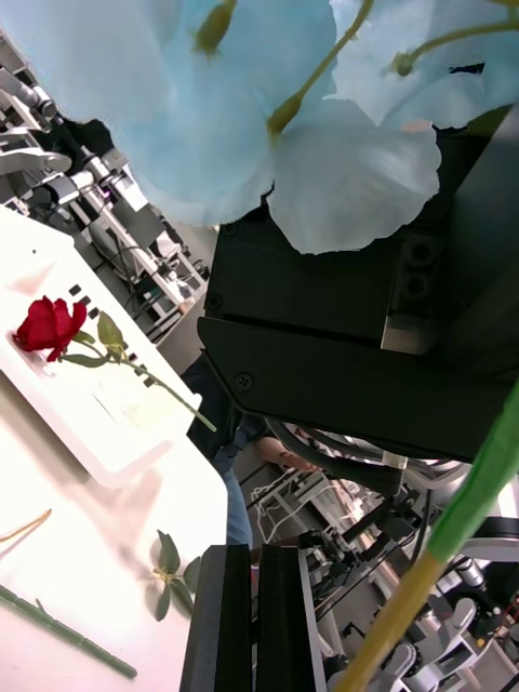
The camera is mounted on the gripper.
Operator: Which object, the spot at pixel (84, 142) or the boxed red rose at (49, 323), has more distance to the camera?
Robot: The spot at pixel (84, 142)
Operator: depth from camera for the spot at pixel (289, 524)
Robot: Approx. 390.5 centimetres
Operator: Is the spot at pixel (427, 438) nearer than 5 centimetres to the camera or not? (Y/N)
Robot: N
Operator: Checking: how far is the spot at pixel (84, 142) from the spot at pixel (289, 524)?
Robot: Approx. 344.0 centimetres
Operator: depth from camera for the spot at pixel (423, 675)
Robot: Approx. 179.7 centimetres
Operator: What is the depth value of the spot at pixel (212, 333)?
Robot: Approx. 9.3 centimetres
